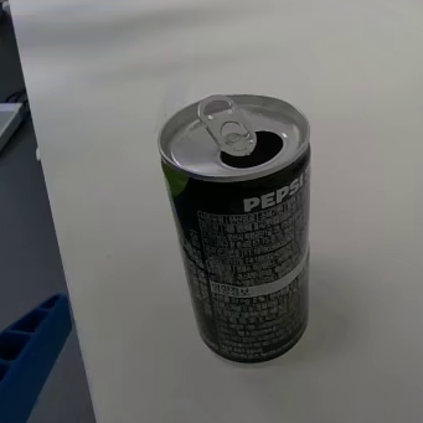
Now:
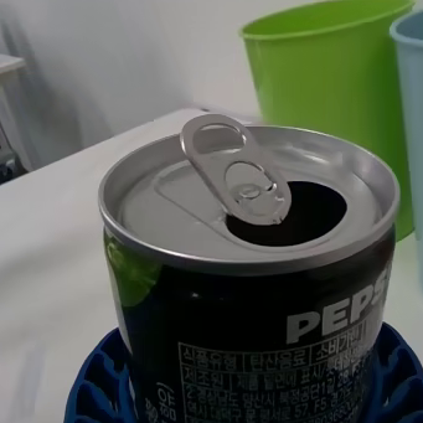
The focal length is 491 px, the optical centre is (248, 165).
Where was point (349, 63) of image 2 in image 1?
out of view
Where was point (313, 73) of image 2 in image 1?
out of view
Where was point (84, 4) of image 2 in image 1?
out of view
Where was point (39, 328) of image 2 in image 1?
[179, 68]
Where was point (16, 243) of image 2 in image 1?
[149, 3]
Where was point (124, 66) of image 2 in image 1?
out of view
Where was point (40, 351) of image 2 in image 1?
[182, 86]
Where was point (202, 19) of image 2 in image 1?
out of view
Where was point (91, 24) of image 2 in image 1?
out of view
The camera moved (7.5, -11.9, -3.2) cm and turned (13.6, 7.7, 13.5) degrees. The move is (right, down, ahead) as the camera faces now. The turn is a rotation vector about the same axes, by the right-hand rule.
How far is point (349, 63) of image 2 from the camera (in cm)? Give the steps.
Match in image 1: out of view, so can't triangulate
Depth by eye ≈ 40.3 cm
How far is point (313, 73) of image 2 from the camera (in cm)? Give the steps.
Match in image 1: out of view, so can't triangulate
Depth by eye ≈ 41.1 cm
